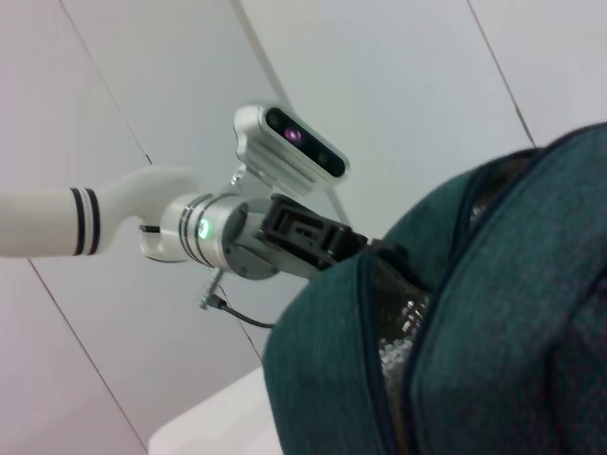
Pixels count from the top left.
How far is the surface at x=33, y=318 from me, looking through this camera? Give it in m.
1.38 m
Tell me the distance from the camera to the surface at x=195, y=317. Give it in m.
1.47 m
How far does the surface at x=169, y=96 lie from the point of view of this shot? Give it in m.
1.37 m
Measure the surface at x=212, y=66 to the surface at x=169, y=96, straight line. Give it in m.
0.13 m
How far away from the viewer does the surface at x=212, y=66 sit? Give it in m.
1.38 m
